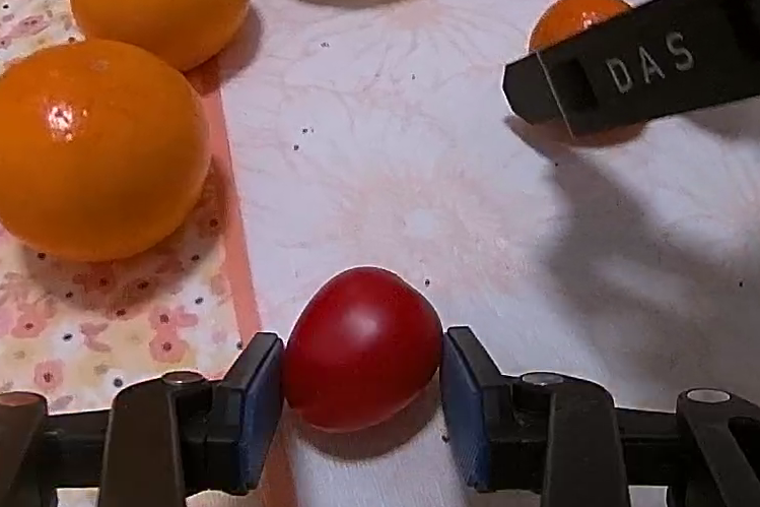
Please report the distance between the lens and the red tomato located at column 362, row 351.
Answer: 5.6in
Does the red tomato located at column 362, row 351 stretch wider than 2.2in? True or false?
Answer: false
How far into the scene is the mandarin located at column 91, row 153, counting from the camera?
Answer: 6.5in
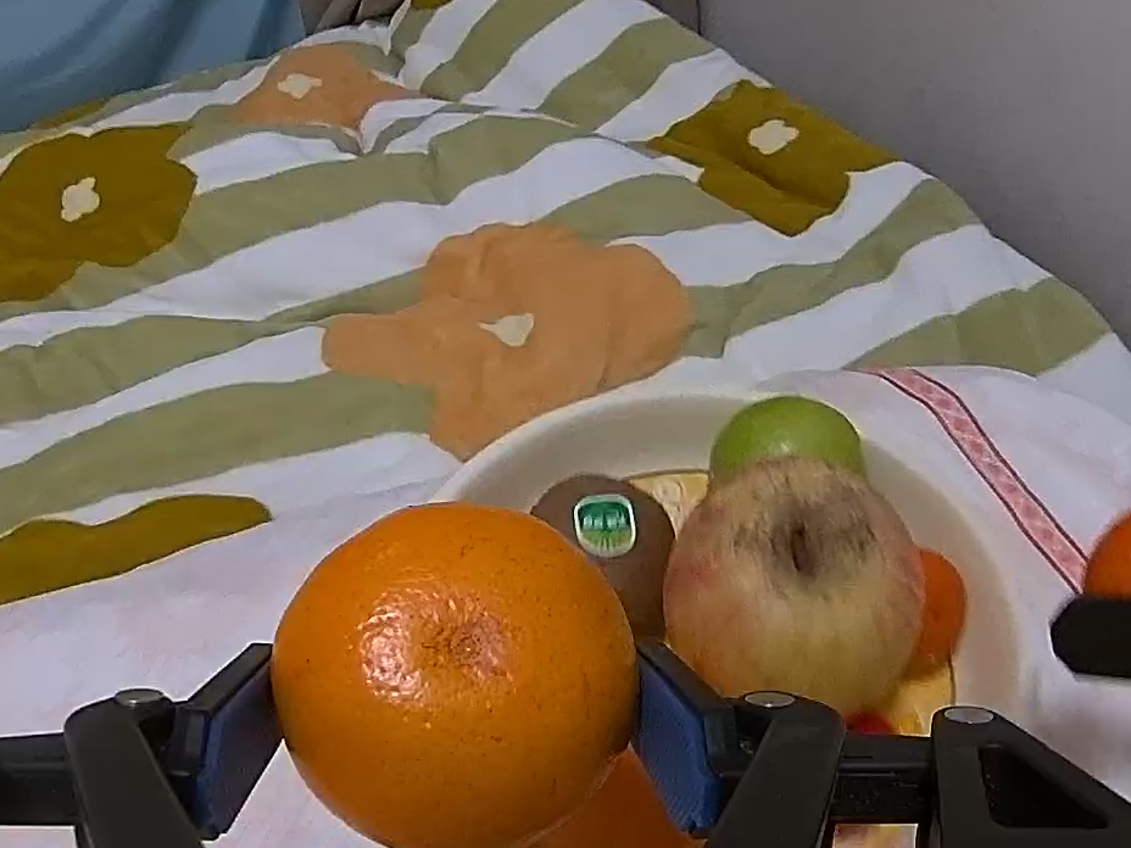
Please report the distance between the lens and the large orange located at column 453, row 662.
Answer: 4.8in
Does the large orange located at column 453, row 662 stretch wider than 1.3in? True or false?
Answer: true
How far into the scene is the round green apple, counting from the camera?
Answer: 10.9in
